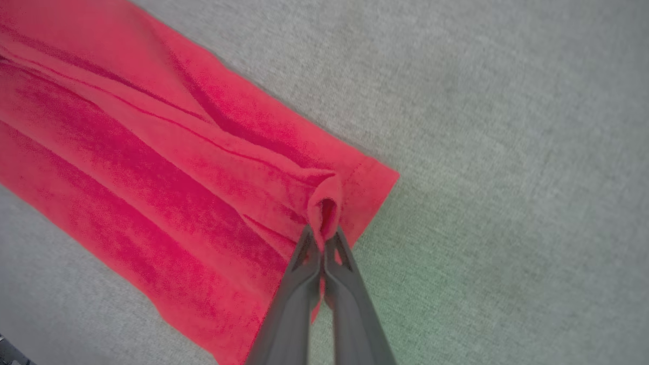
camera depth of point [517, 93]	137 mm
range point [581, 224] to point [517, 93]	72 mm
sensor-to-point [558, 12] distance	146 mm
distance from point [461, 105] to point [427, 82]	21 mm
